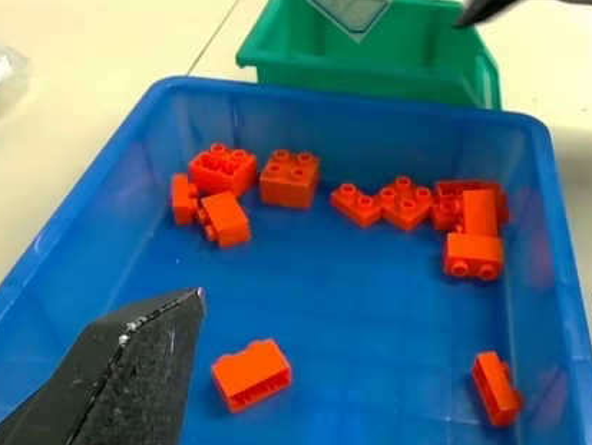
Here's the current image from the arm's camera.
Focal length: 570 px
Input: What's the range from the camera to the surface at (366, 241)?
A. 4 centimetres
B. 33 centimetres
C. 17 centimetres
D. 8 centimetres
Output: B
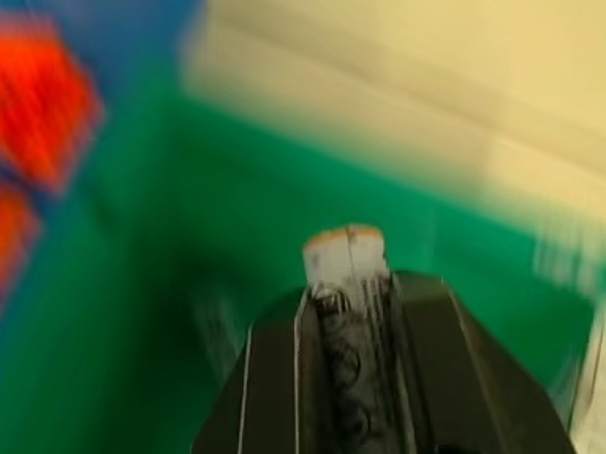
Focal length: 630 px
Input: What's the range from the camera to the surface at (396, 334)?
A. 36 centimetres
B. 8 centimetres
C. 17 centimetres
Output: B
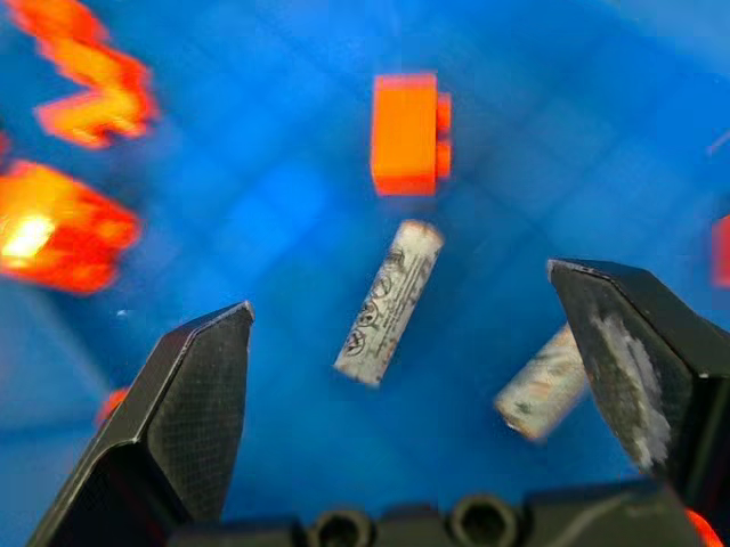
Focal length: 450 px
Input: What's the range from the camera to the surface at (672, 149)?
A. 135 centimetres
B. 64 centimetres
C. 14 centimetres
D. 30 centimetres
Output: C
